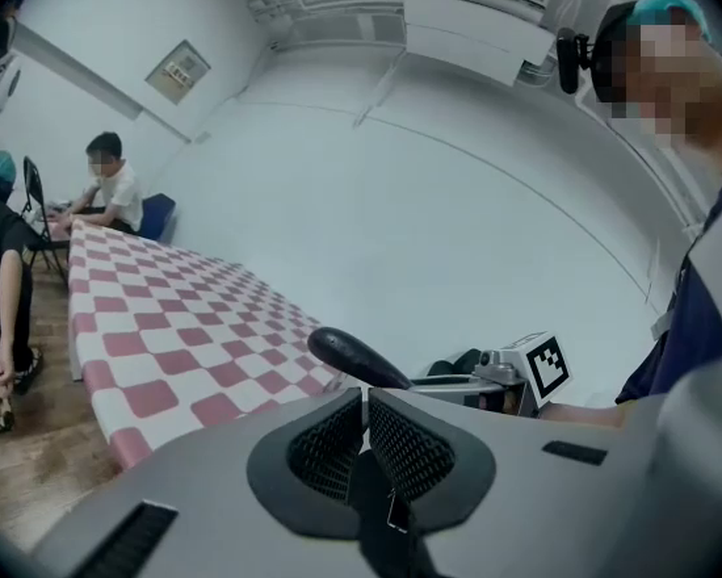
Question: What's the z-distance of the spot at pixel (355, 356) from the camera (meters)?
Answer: about 0.219 metres

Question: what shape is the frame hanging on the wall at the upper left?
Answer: four-sided, roughly rectangular

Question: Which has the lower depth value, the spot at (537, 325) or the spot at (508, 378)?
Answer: the spot at (508, 378)

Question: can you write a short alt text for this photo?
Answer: a wide-angle gripper view of a white-walled room with a checkered table and a few people around.

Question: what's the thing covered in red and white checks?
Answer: it's a table with a checkered tablecloth over it.

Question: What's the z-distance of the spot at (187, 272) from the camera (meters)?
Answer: about 0.662 metres

